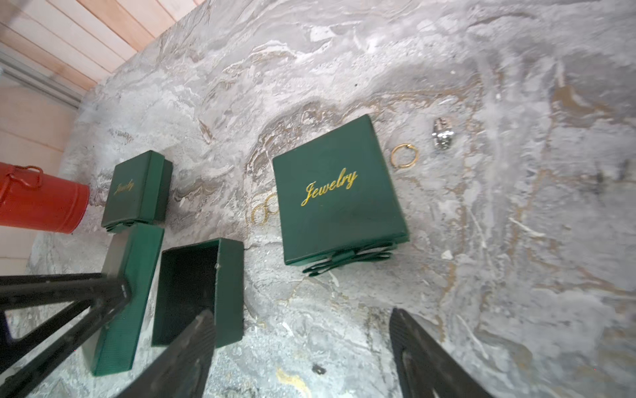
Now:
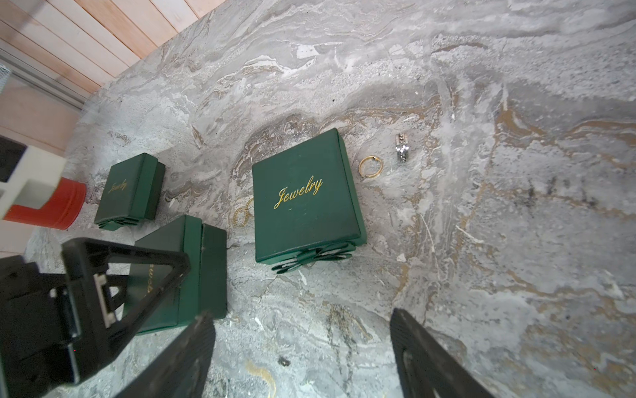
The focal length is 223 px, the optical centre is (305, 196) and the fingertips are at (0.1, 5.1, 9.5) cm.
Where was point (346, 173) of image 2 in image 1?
[383, 164]
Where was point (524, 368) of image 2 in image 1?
[603, 375]
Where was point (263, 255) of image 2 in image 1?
[294, 257]
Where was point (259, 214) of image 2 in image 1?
[285, 212]
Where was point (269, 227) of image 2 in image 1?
[298, 225]
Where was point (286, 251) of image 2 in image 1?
[319, 252]
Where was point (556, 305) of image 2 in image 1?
out of view
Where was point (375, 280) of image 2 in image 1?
[417, 280]
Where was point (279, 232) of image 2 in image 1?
[310, 231]
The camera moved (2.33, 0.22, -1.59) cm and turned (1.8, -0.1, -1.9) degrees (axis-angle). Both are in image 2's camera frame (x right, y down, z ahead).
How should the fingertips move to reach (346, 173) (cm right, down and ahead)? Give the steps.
Same point in image 1: (383, 164)
Lens distortion: small
Corrected for the turn = (383, 164) rotated by (-1.8, 0.1, 1.9) degrees = (384, 174)
Disparity in x = 384 - 346 = 38 px
Pixels from centre = 384 - 305 = 79 px
Depth = (focal length × move right - pixels from centre × move ahead) / disparity = (223 × 2.33 - 79 × (-1.59)) / 38 = (519.59 - (-125.61)) / 38 = 645.2 / 38 = 17.0 cm
Right of the camera ≈ 3.2 cm
Down from the camera ≈ -1.6 cm
Offset = (right, down, depth) - fingertips = (3.2, -1.6, 17.0) - (0.1, 5.1, 9.5) = (3.1, -6.7, 7.5) cm
Is that point where the fingertips would close? no
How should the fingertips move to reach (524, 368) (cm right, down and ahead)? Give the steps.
Same point in image 1: (603, 375)
Lens distortion: small
Corrected for the turn = (603, 375) rotated by (-1.8, 0.1, 1.9) degrees = (606, 397)
Disparity in x = 606 - 524 = 82 px
Pixels from centre = 606 - 305 = 301 px
Depth = (focal length × move right - pixels from centre × move ahead) / disparity = (223 × 2.33 - 301 × (-1.59)) / 82 = (519.59 - (-478.59)) / 82 = 998.18 / 82 = 12.2 cm
Right of the camera ≈ 12.1 cm
Down from the camera ≈ 8.8 cm
Offset = (right, down, depth) - fingertips = (12.1, 8.8, 12.2) - (0.1, 5.1, 9.5) = (12.0, 3.7, 2.7) cm
Is that point where the fingertips would close? no
